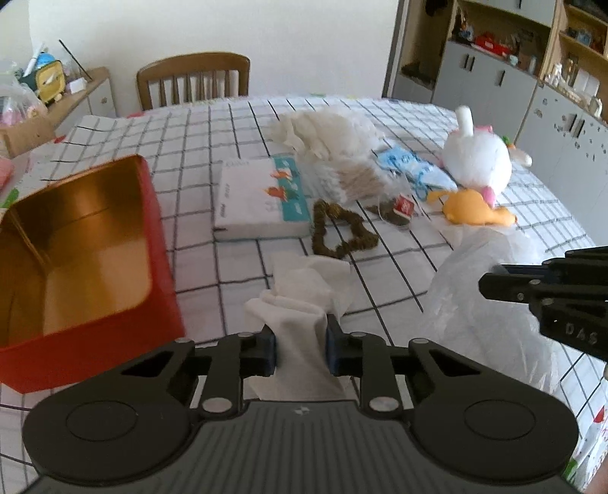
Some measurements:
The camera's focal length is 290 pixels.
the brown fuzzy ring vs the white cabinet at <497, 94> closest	The brown fuzzy ring
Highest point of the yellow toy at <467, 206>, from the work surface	3.2 centimetres
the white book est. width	8.2 centimetres
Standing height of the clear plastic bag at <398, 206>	2.9 centimetres
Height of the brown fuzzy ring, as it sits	2.0 centimetres
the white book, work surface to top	2.2 centimetres
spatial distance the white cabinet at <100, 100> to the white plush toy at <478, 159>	109.8 centimetres
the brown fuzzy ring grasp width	5.8 centimetres
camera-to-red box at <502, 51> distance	137.1 centimetres
